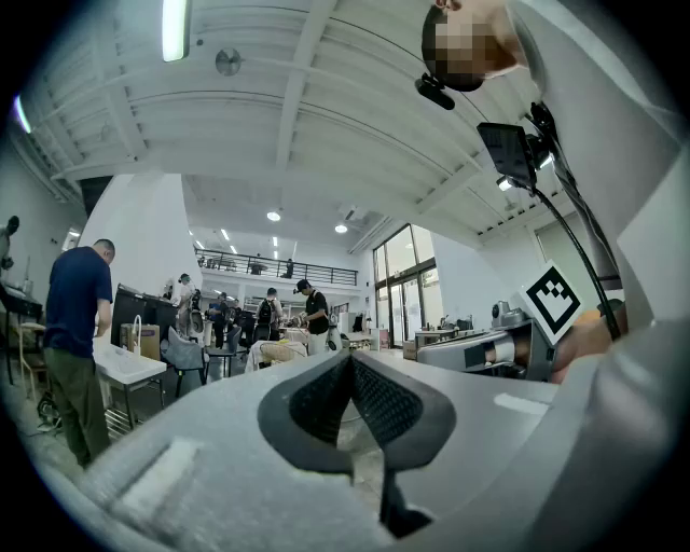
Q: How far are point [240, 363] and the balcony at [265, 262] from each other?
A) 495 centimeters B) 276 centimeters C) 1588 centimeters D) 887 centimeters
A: A
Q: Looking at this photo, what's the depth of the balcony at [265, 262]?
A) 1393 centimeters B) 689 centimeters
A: B
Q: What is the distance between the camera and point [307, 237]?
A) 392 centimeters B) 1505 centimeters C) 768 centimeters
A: C
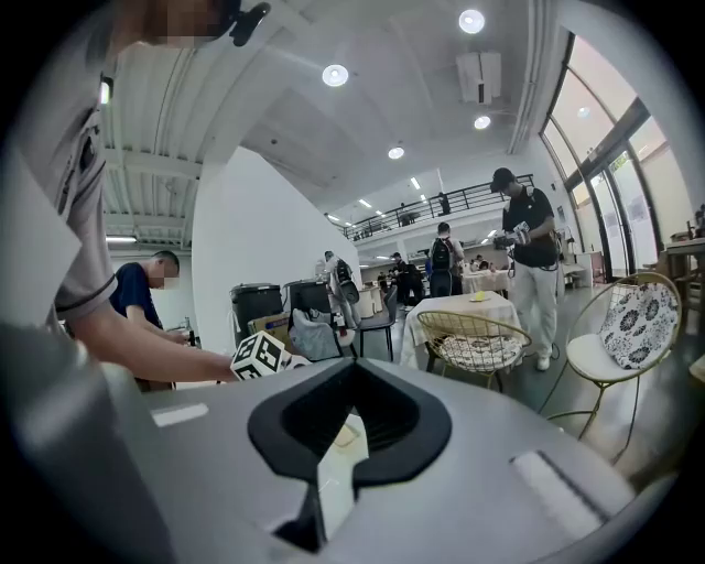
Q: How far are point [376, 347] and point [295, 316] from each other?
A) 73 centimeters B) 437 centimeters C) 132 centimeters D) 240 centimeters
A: C
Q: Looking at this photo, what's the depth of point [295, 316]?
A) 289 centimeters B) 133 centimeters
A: B
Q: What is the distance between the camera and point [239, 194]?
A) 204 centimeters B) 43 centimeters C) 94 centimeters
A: A
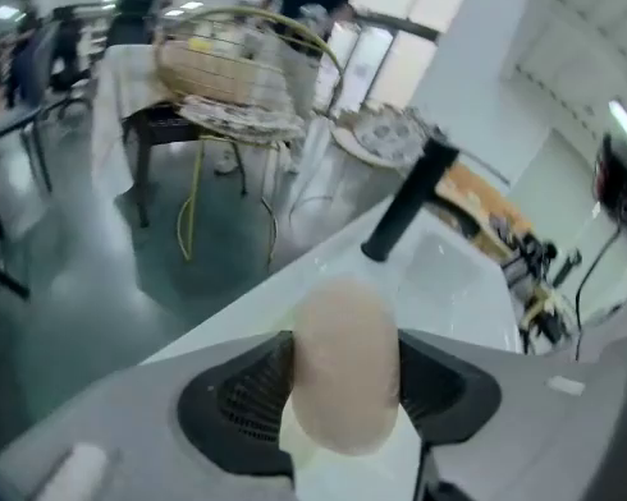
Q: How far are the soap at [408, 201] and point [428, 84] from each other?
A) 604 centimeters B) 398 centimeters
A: B
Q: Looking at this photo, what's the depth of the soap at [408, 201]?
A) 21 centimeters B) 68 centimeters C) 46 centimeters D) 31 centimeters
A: A
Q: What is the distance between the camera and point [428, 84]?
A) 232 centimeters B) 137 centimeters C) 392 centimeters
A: A
